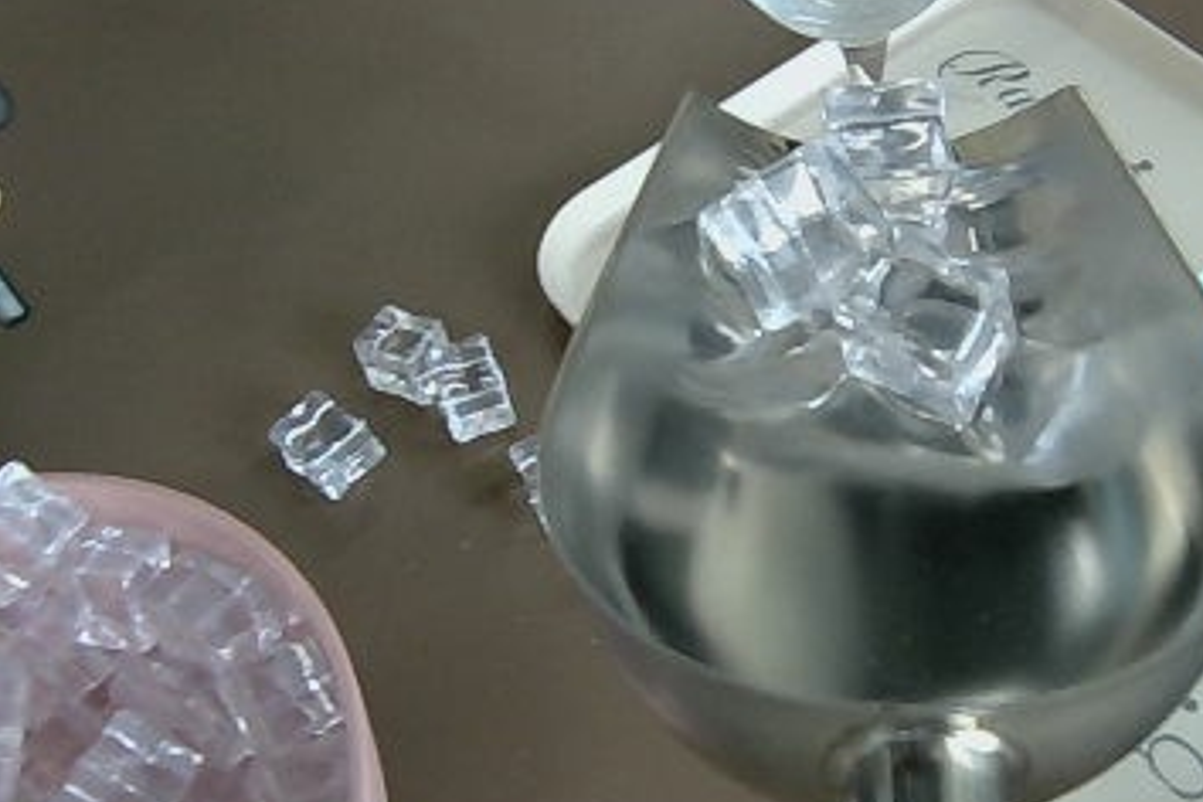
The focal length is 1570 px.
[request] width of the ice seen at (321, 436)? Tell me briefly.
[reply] Close to 3 centimetres.
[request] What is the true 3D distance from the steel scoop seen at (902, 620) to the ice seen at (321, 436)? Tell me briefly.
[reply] Best guess: 37 centimetres.
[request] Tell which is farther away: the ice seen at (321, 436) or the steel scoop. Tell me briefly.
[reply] The ice, by depth.
